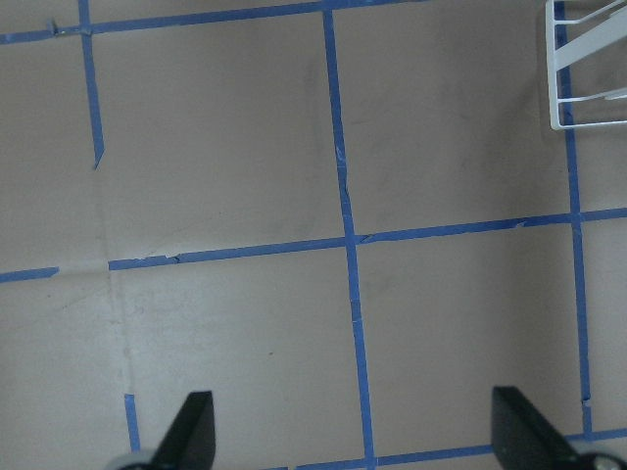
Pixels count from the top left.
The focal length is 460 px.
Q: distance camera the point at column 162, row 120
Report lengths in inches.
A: Estimated at 18.1 in.
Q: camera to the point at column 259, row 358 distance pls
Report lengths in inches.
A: Approximately 18.8 in.
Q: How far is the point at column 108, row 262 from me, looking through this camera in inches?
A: It's 18.4 in away.
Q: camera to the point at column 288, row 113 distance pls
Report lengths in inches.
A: About 18.2 in.
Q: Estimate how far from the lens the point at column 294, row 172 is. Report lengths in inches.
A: 18.3 in or so.
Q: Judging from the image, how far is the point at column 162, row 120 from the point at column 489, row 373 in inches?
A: It's about 16.9 in.
